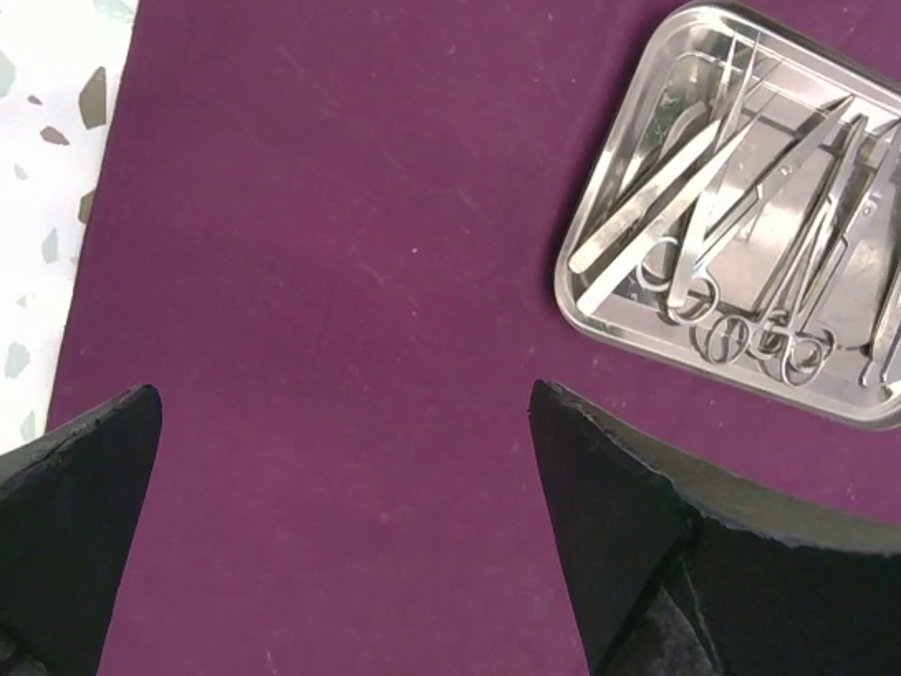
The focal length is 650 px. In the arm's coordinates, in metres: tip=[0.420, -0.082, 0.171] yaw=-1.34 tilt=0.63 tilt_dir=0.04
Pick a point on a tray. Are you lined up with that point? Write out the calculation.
Tray: pixel (686, 55)
Going straight down, the gripper lands at: (312, 263)
Gap right in the picture ≈ 0.174 m
Gap up in the picture ≈ 0.095 m
Picture right, in the arm's axes = (cos(yaw), sin(yaw)) = (cos(-1.34), sin(-1.34)) = (0.229, -0.973)
Picture up, in the arm's axes = (-sin(yaw), cos(yaw)) = (0.973, 0.229)
Move = gap right × picture right + gap up × picture up = 0.174 × (0.229, -0.973) + 0.095 × (0.973, 0.229) = (0.132, -0.148) m
Target = tip + move = (0.420, -0.082) + (0.132, -0.148) = (0.552, -0.230) m
Length of the move = √(0.132² + (-0.148)²) = 0.198 m
Lined up (within 0.02 m)? 0.198 ≥ 0.02, so no
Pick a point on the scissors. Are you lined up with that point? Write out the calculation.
Scissors: pixel (789, 163)
Going straight down, the gripper lands at: (312, 263)
Gap right in the picture ≈ 0.237 m
Gap up in the picture ≈ 0.046 m
Picture right, in the arm's axes = (cos(yaw), sin(yaw)) = (cos(-1.34), sin(-1.34)) = (0.229, -0.973)
Picture up, in the arm's axes = (-sin(yaw), cos(yaw)) = (0.973, 0.229)
Move = gap right × picture right + gap up × picture up = 0.237 × (0.229, -0.973) + 0.046 × (0.973, 0.229) = (0.099, -0.220) m
Target = tip + move = (0.420, -0.082) + (0.099, -0.220) = (0.519, -0.302) m
Length of the move = √(0.099² + (-0.220)²) = 0.241 m
Lined up (within 0.02 m)? 0.241 ≥ 0.02, so no
